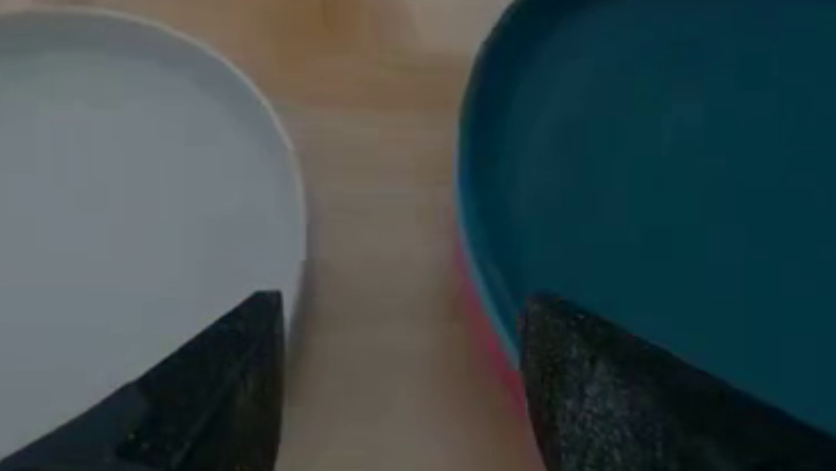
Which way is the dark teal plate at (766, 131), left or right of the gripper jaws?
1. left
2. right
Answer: 2.
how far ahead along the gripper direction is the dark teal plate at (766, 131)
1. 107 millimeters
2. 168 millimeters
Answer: 1.
